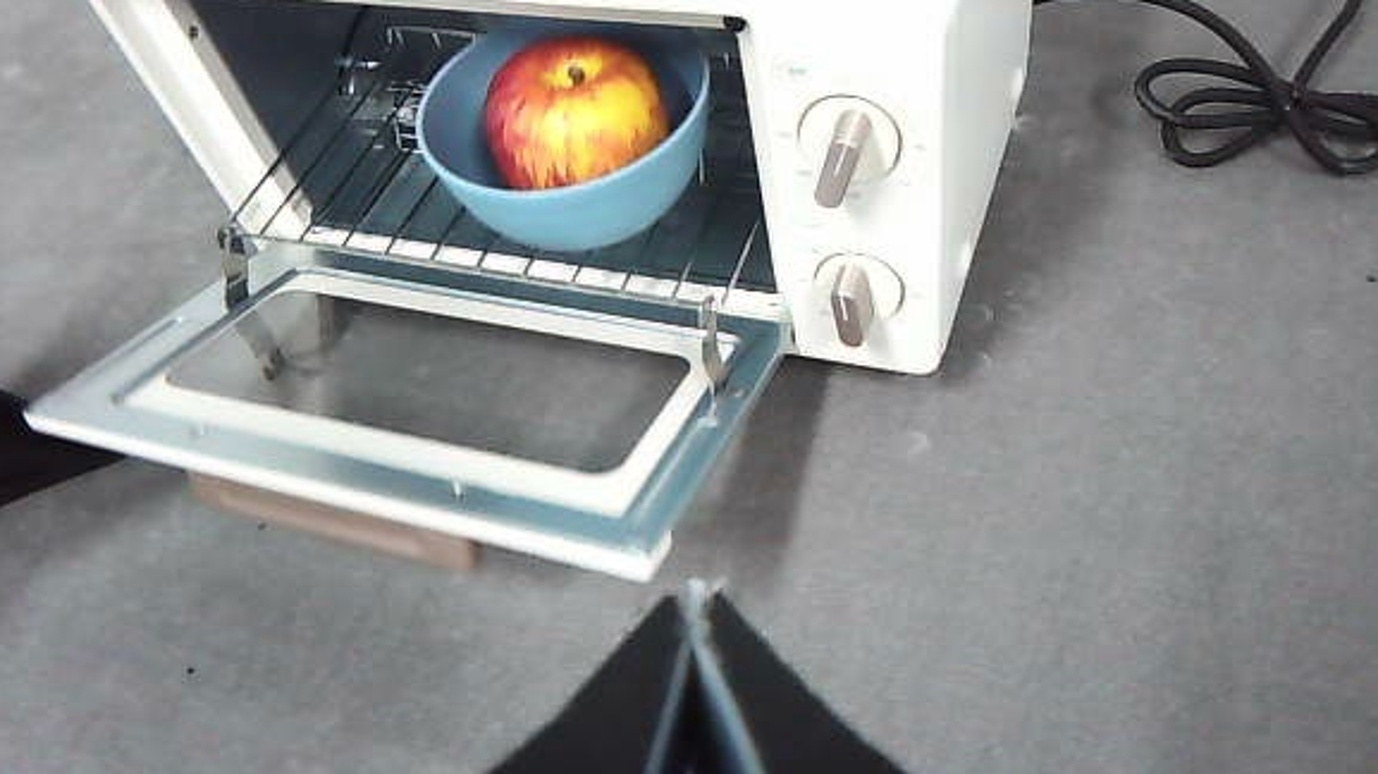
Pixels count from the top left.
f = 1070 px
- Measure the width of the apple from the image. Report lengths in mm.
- Approx. 71 millimeters
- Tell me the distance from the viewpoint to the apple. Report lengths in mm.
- Approx. 421 millimeters
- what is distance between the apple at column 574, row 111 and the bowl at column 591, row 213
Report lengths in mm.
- Approx. 40 millimeters
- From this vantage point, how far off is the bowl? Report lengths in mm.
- Approx. 423 millimeters
